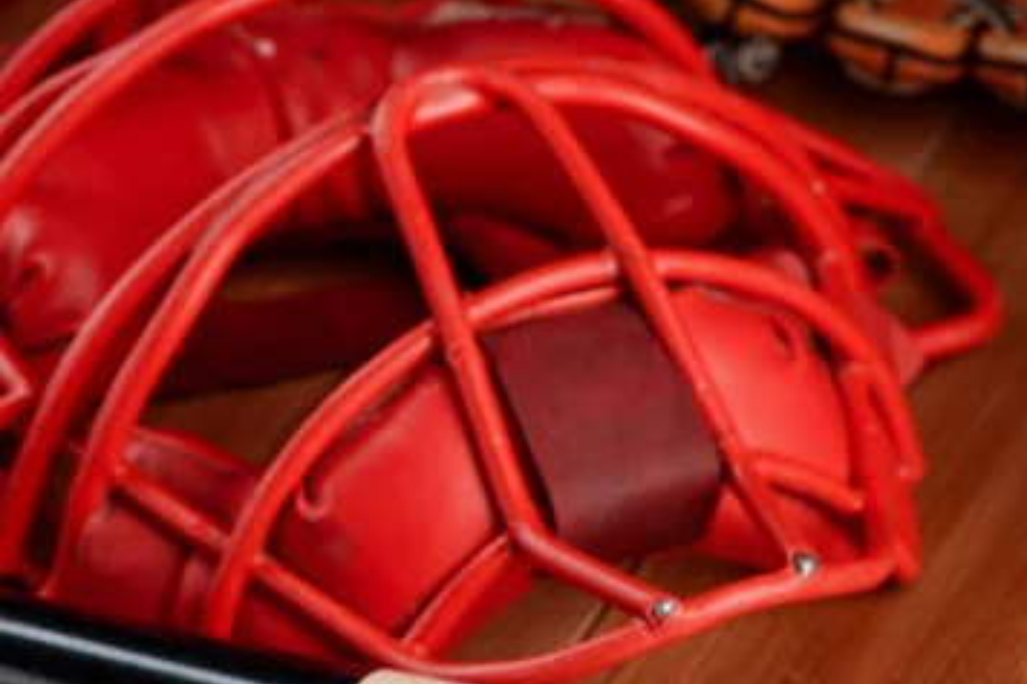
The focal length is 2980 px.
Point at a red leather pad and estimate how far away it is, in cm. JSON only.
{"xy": [607, 431], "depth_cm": 67.8}
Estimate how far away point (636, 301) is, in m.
0.696
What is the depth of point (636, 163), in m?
0.765
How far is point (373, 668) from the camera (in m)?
0.671
